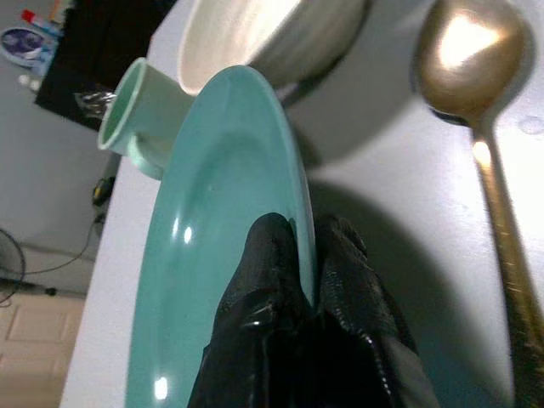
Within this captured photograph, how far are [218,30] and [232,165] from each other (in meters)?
0.131

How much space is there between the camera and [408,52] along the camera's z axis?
16.7 centimetres

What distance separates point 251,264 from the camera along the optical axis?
71 millimetres

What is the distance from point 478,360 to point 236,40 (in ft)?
0.808

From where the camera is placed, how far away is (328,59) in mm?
192

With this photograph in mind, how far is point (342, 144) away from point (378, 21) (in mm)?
72

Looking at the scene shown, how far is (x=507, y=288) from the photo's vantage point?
0.107 meters

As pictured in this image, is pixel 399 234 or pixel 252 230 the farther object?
pixel 399 234

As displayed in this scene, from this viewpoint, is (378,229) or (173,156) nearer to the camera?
(378,229)

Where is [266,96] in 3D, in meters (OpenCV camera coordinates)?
(-0.002, -0.037, 0.121)

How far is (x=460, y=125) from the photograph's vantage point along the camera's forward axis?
0.137 metres

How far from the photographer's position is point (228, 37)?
0.258 m

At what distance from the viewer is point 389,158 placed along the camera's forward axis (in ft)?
0.520

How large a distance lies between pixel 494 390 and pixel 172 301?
17.8cm

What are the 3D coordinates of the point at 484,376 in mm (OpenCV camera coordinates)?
(65, 54, 106)

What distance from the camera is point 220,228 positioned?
19.9cm

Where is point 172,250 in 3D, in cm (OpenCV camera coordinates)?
(-6.7, 3.3, 23.2)

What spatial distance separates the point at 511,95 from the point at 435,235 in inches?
2.21

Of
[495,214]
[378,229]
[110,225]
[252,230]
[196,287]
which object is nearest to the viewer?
[252,230]

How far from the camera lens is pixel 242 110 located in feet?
0.522

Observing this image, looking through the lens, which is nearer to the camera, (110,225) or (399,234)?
(399,234)

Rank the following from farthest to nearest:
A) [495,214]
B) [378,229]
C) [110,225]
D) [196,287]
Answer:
[110,225] > [196,287] > [378,229] > [495,214]
